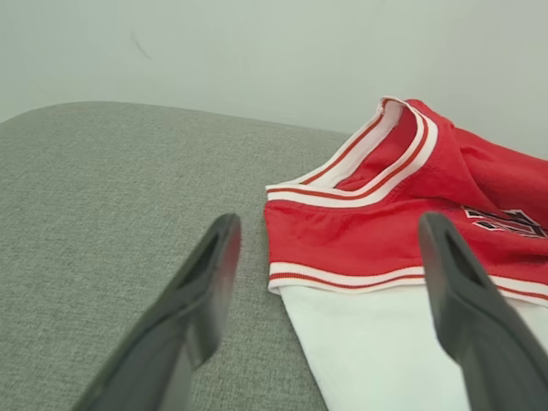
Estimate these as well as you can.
Can you tell how far the surface at x=337, y=25 is from the camera in m? Round it. Digits only.
Answer:
0.53
What distance is the garment located at x=527, y=234 from the camera at in m? Round it. Digits only.
Answer:
0.26
From where this photo was taken, how far away is the surface at x=275, y=370 in m? Round it. Digits only.
Answer:
0.20
